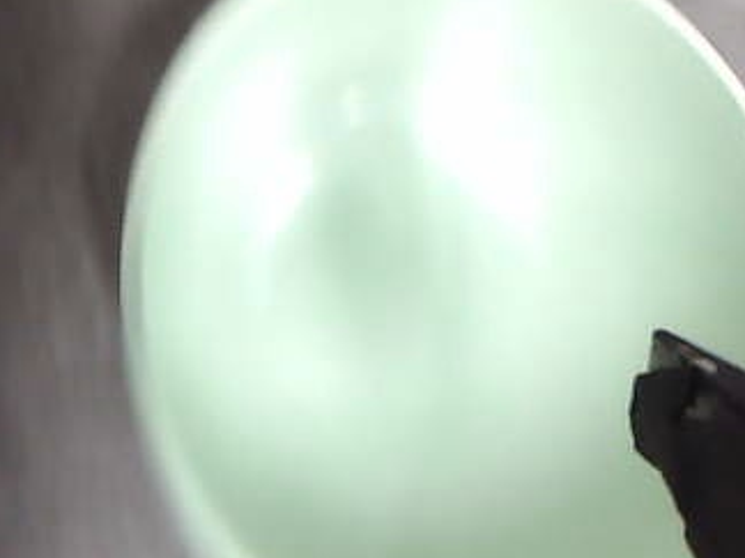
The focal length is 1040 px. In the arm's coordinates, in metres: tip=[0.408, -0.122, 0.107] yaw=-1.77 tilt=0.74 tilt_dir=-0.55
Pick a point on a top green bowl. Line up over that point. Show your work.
Top green bowl: at (447, 159)
Where the gripper would land: (202, 409)
Offset right in the picture ~ 0.065 m
Offset up in the picture ~ 0.062 m
Picture right, in the arm's axes = (cos(yaw), sin(yaw)) = (cos(-1.77), sin(-1.77)) = (-0.198, -0.980)
Picture up, in the arm's axes = (-sin(yaw), cos(yaw)) = (0.980, -0.198)
Move = offset right * picture right + offset up * picture up = 0.065 * (-0.198, -0.980) + 0.062 * (0.980, -0.198) = (0.048, -0.076) m
Target = tip + move = (0.408, -0.122) + (0.048, -0.076) = (0.456, -0.198) m
Length of the move = sqrt(0.048**2 + (-0.076)**2) = 0.090 m
Lined up before moving (within 0.02 m)? 0.090 >= 0.02, so no
